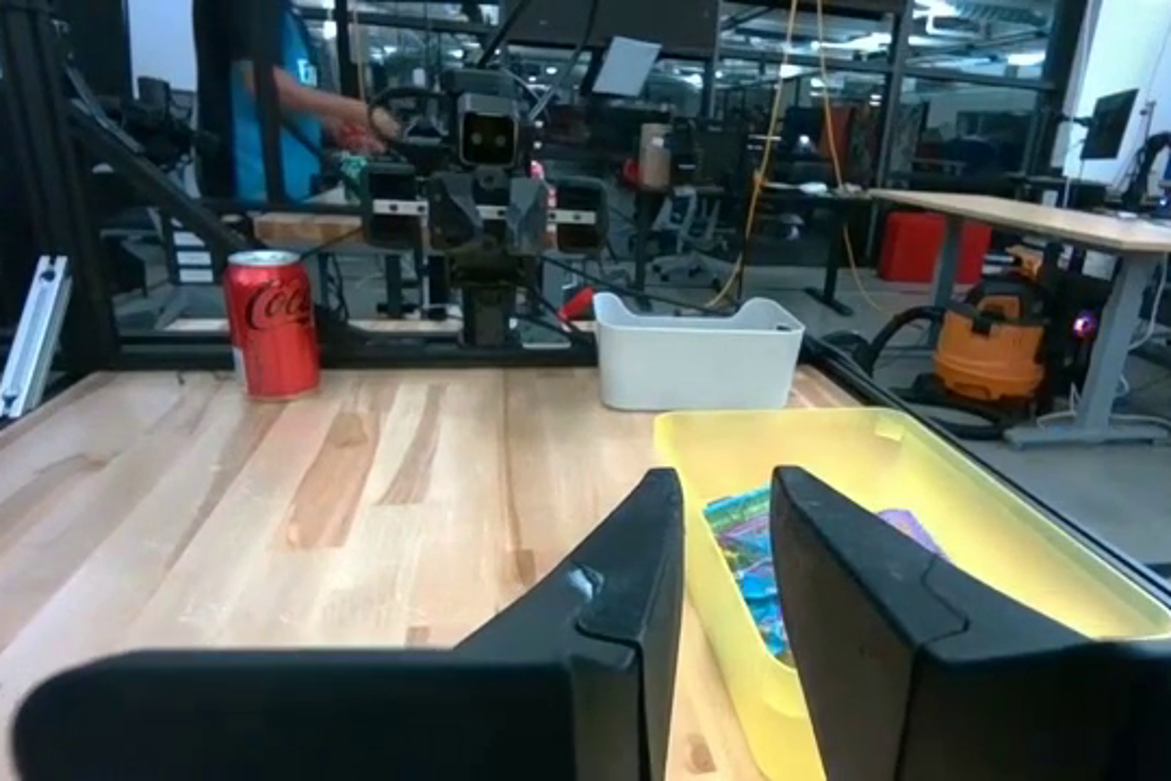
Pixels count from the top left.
[request] Before I go further, how long is the red soda can at (267,274)?
A) 2 inches
B) 3 inches
C) 1 inch
D) 5 inches
[reply] D
